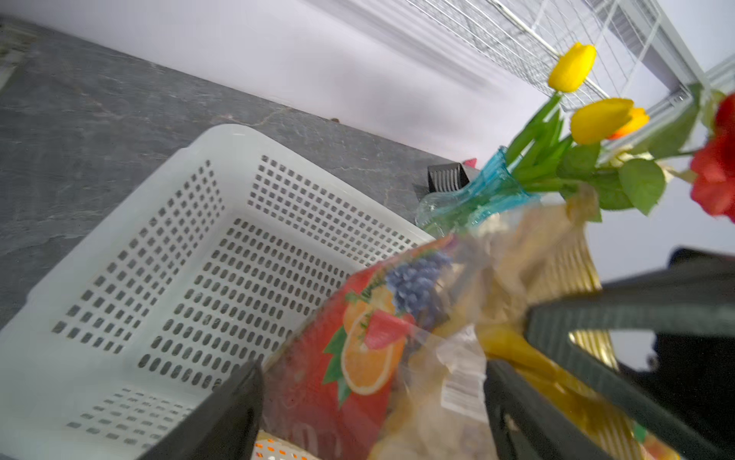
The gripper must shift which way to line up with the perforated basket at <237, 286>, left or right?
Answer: Left
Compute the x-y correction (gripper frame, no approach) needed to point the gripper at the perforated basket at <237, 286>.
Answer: Left by 15.3 cm / down by 10.4 cm
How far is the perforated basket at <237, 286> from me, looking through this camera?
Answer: 29.8 cm
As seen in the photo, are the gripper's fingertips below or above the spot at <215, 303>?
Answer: Below
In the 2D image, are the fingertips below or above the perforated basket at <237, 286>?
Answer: Below
